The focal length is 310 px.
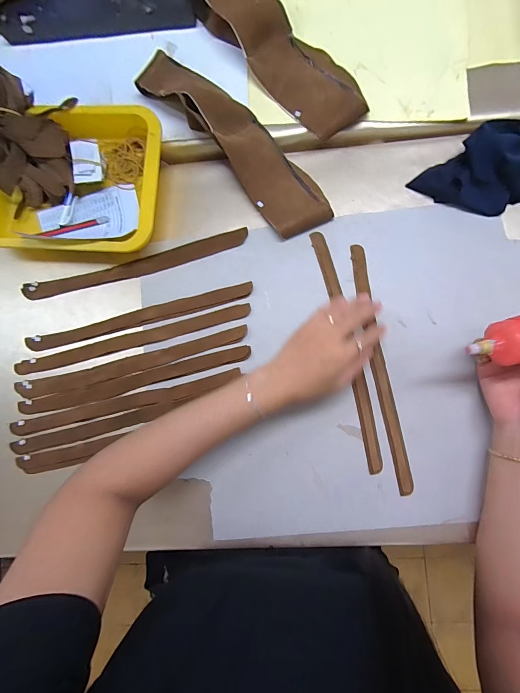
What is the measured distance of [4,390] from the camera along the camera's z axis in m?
0.456

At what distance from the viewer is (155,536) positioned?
1.248 ft

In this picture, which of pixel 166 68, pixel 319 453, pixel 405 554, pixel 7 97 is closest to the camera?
pixel 319 453

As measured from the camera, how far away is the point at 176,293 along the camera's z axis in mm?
446

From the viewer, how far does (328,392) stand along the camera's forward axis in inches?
12.96

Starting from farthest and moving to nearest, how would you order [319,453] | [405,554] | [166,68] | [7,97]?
[405,554]
[166,68]
[7,97]
[319,453]

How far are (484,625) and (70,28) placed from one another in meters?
0.942

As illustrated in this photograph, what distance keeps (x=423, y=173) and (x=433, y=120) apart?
84mm

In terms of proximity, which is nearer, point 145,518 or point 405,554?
point 145,518

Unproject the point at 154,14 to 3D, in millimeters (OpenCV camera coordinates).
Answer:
(-150, -479, 489)

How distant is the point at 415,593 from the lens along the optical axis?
3.062 feet

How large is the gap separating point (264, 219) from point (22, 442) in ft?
1.467

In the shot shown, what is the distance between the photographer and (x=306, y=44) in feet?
1.530

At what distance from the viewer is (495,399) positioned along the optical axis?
332 millimetres

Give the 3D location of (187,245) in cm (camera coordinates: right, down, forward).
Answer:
(-10.1, -14.2, 45.8)

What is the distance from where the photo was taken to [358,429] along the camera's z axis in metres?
0.378

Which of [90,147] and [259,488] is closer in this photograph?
[259,488]

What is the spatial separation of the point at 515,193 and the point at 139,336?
20.45 inches

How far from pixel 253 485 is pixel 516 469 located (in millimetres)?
293

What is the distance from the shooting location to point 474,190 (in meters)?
0.389

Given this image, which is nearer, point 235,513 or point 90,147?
point 235,513

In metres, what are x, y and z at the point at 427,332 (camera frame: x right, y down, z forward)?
(0.216, -0.016, 0.387)

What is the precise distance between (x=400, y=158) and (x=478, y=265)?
183mm
